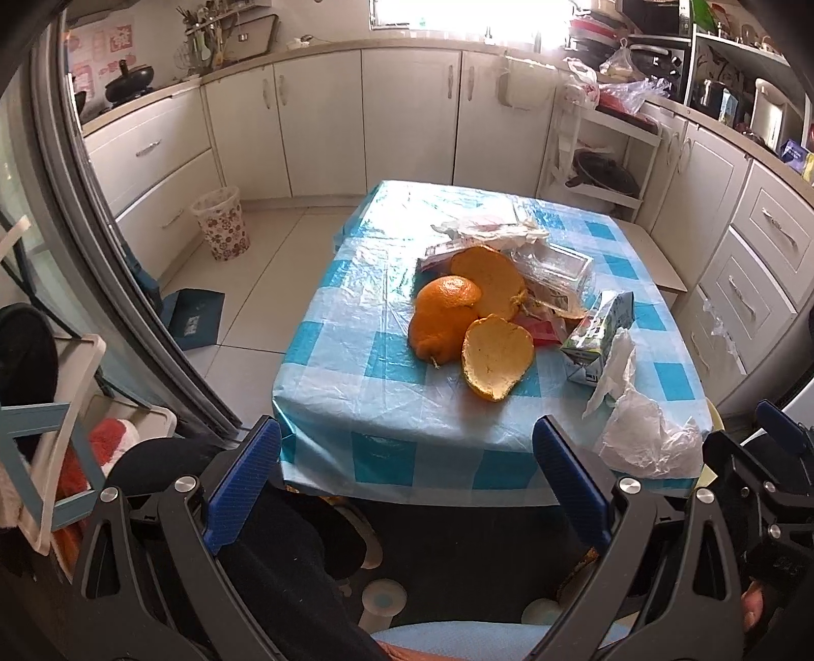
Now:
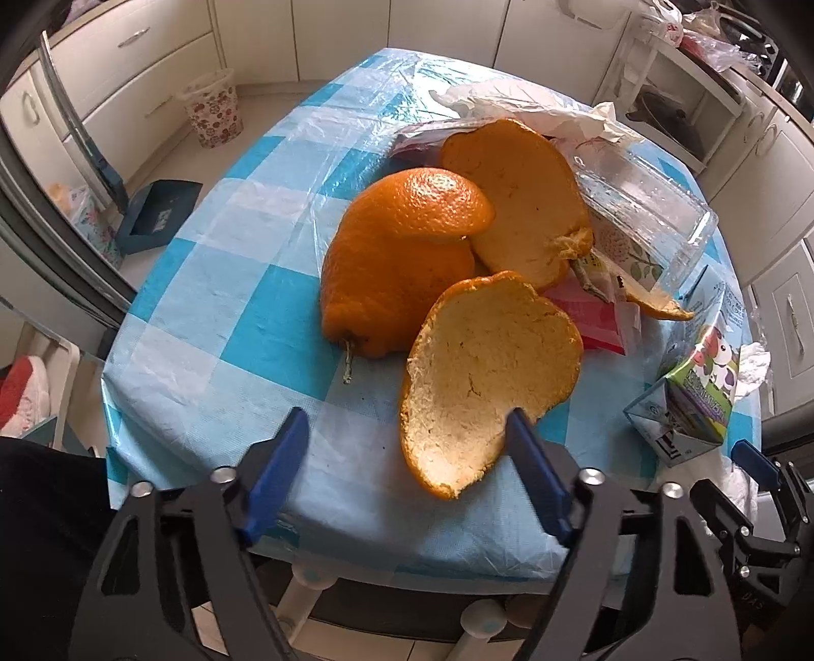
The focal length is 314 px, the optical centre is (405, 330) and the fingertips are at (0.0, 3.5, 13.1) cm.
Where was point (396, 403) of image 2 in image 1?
[458, 376]
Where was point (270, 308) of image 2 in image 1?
[384, 351]
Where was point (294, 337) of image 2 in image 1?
[401, 361]
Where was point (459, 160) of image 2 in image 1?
[459, 267]
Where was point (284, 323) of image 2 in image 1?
[394, 356]
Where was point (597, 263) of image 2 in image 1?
[538, 304]
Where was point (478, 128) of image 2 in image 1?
[466, 250]
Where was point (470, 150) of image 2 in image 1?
[464, 262]
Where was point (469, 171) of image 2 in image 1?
[465, 272]
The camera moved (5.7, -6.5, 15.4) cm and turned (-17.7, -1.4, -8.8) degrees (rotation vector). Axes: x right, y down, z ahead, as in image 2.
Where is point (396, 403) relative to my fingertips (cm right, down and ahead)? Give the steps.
In image 1: (458, 376)
Lens distortion: small
With the camera's turn undone = (458, 376) rotated by (17.7, 1.4, 8.8) degrees = (466, 287)
Disparity in y = 287 - 403 = -116 px
Pixels from centre = 287 - 330 = -43 px
Depth = (focal length * move down - pixels from centre * move ahead) / disparity = (314 * (-6.5) - (-43) * 15.4) / (-116) = (-2041 - (-662.2)) / (-116) = -1378.8 / (-116) = 11.9 cm
Right of the camera = (x - centre x) * depth / focal length = (396 - 405) * 11.9 / 314 = -0.3 cm
Down from the camera = (y - centre y) * depth / focal length = (403 - 330) * 11.9 / 314 = 2.8 cm
From the fingertips = (right, down, depth) - fingertips = (-0.3, 2.8, 11.9) - (0.0, 3.5, 13.1) = (-0.3, -0.7, -1.2) cm
Between the fingers? yes
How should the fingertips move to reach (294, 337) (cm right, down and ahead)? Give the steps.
In image 1: (401, 361)
Lens distortion: small
With the camera's turn undone = (401, 361) rotated by (17.7, 1.4, 8.8) degrees = (412, 263)
Disparity in x = 412 - 294 = 118 px
Pixels from centre = 412 - 405 = 7 px
Depth = (focal length * move right - pixels from centre * move ahead) / disparity = (314 * 5.7 - 7 * 15.4) / 118 = (1789.8 - 107.8) / 118 = 1682 / 118 = 14.3 cm
Right of the camera ~ -5.2 cm
Down from the camera ~ 0.4 cm
From the fingertips = (right, down, depth) - fingertips = (-5.2, 0.4, 14.3) - (0.0, 3.5, 13.1) = (-5.2, -3.1, 1.2) cm
Between the fingers? no
